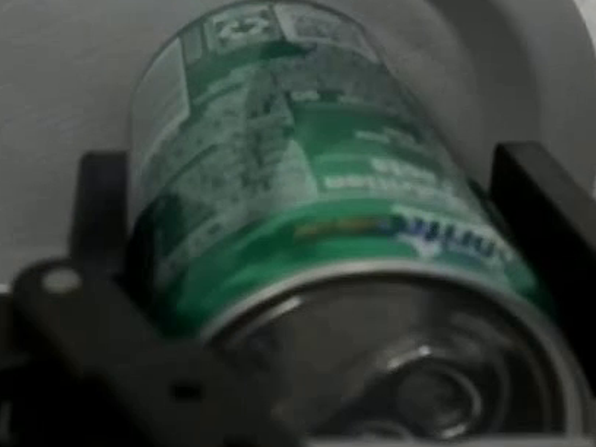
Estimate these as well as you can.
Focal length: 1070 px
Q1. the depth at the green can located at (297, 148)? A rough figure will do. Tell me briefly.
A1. The green can located at (297, 148) sits about 149 mm away.

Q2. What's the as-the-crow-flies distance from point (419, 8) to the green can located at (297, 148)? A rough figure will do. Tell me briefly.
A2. Close to 80 mm.

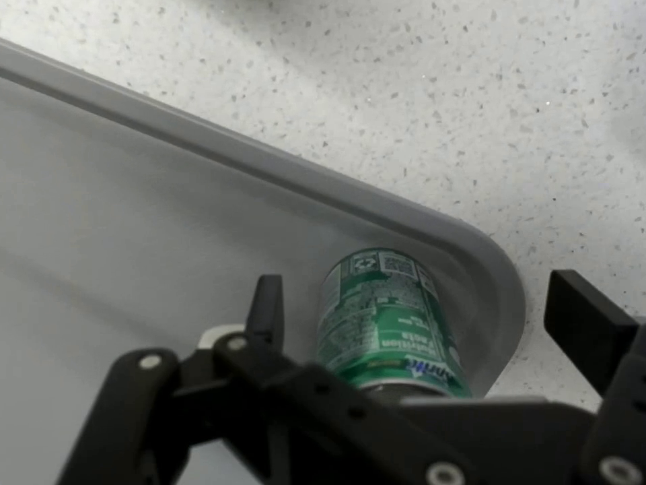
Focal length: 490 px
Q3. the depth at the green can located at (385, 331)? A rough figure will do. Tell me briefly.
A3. The green can located at (385, 331) sits about 167 mm away.

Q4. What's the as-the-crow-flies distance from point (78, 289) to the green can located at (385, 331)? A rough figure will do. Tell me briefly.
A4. Close to 178 mm.

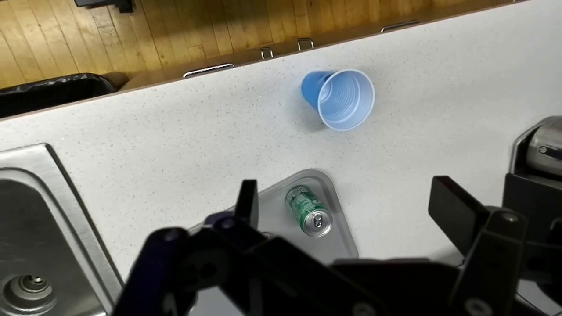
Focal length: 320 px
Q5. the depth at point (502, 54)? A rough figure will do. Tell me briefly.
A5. Point (502, 54) sits about 674 mm away.

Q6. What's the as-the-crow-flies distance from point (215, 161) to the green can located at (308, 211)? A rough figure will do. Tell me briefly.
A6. Close to 183 mm.

